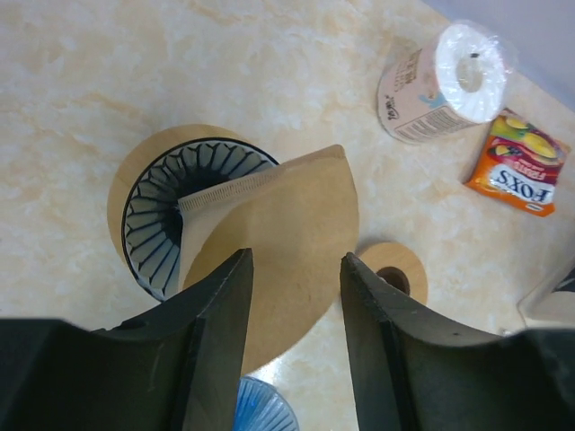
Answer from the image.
how far the surface at (31, 229) from the surface at (367, 22)
Answer: 0.457 m
From where this photo was taken, how far away is the black ribbed dripper? If it isn't there, say 'absent'.
Answer: 0.200 m
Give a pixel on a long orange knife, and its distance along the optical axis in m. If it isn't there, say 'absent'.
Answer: absent
Range to the brown paper coffee filter? If it isn't there, say 'absent'.
Answer: 0.168 m
